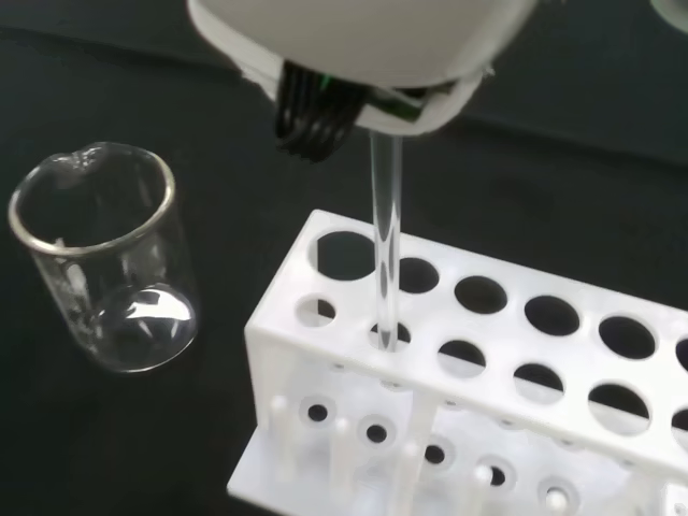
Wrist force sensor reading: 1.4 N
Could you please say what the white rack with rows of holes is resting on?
The white rack is resting on a dark surface.
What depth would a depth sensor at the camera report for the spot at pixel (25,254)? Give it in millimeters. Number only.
396
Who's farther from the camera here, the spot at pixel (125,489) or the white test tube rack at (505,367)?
spot at pixel (125,489)
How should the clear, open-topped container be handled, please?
Please grip it gently and steadily, as it looks like glass and could break if squeezed or dropped.
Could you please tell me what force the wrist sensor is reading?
The wrist force sensor is reading 1.4 N.
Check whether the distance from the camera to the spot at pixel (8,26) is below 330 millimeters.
no
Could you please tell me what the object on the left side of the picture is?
It is an empty-looking clear glass beaker.
